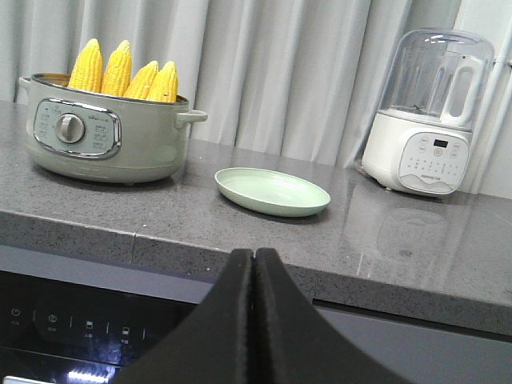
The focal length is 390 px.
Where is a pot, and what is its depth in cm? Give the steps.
Pixel: (84, 135)
Edges: (97, 181), (113, 96)
Span in pixels = √((113 - 97)² + (181 - 96)²) = 86 px
True span ≈ 12.4 cm
Distance from the camera = focal length × true span / span in pixels = 390 × 12.4 / 86 = 56.2 cm
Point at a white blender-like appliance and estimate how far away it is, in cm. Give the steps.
Pixel: (417, 151)
Edges: (407, 191), (447, 29)
Span in pixels = √((447 - 407)² + (191 - 29)²) = 167 px
True span ≈ 35.8 cm
Distance from the camera = focal length × true span / span in pixels = 390 × 35.8 / 167 = 83.6 cm
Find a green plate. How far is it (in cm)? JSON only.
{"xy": [266, 191], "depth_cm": 70.4}
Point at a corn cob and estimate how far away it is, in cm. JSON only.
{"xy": [86, 75], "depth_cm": 67.0}
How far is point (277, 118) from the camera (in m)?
1.058
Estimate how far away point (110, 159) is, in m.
0.558
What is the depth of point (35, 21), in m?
1.001
